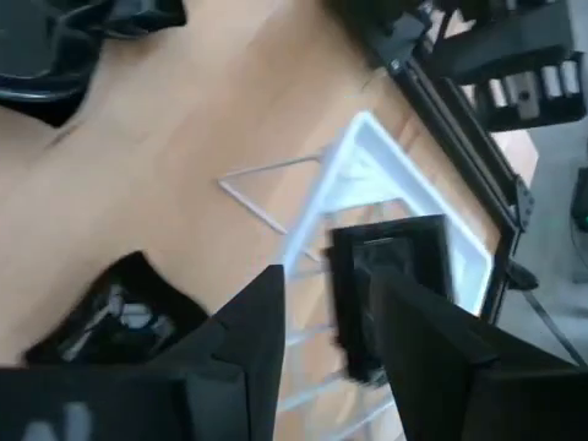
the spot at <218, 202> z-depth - 12.2 in
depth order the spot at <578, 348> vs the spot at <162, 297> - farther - the spot at <578, 348>
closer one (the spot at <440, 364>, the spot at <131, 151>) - the spot at <440, 364>
